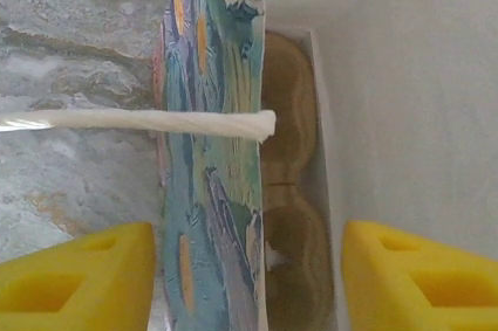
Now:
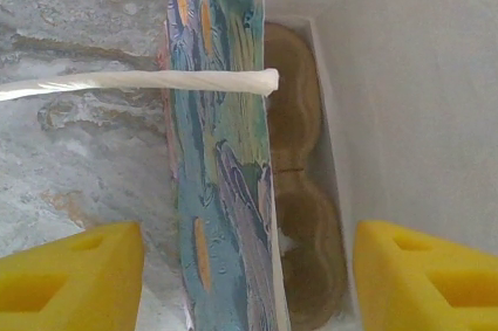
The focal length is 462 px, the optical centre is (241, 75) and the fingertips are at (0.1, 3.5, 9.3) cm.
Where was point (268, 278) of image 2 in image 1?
[251, 321]
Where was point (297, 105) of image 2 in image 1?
[292, 118]
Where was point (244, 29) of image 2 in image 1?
[241, 59]
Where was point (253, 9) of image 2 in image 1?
[252, 40]
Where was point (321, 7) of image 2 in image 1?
[323, 20]
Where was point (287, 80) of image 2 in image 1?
[283, 92]
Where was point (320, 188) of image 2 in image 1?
[311, 206]
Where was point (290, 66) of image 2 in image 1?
[287, 76]
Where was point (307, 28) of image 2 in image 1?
[307, 39]
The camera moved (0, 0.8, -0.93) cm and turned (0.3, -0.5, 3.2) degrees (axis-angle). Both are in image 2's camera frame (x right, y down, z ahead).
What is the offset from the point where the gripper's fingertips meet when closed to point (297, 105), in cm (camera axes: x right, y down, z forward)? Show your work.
Same point in image 1: (292, 118)
Lens distortion: small
With the camera's turn undone = (292, 118) rotated by (-0.3, 0.5, -3.2) degrees = (299, 117)
Parallax in y = 117 - 105 = 12 px
Pixels from centre = 117 - 75 = 42 px
Depth = (focal length * move down - pixels from centre * move ahead) / parallax = (462 * 0.8 - 42 * (-0.93)) / 12 = (369.6 - (-39.06)) / 12 = 408.66 / 12 = 34.1 cm
Right of the camera = (x - centre x) * depth / focal length = (297 - 241) * 34.1 / 462 = 4.1 cm
Down from the camera = (y - centre y) * depth / focal length = (105 - 75) * 34.1 / 462 = 2.2 cm
Offset = (right, down, depth) - fingertips = (4.1, 2.2, 34.1) - (0.1, 3.5, 9.3) = (4.0, -1.3, 24.8) cm
Between the fingers? no
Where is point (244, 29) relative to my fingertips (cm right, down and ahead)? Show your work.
Same point in image 1: (241, 59)
Lens distortion: small
With the camera's turn undone = (241, 59) rotated by (-0.3, 0.5, -3.2) degrees = (244, 61)
Parallax in y = 61 - 29 = 32 px
Pixels from centre = 61 - 75 = -14 px
Depth = (focal length * move down - pixels from centre * move ahead) / parallax = (462 * 0.8 - (-14) * (-0.93)) / 32 = (369.6 - 13.02) / 32 = 356.58 / 32 = 11.1 cm
Right of the camera = (x - centre x) * depth / focal length = (244 - 241) * 11.1 / 462 = 0.1 cm
Down from the camera = (y - centre y) * depth / focal length = (29 - 75) * 11.1 / 462 = -1.1 cm
Offset = (right, down, depth) - fingertips = (0.1, -1.1, 11.1) - (0.1, 3.5, 9.3) = (0.0, -4.6, 1.8) cm
Between the fingers? no
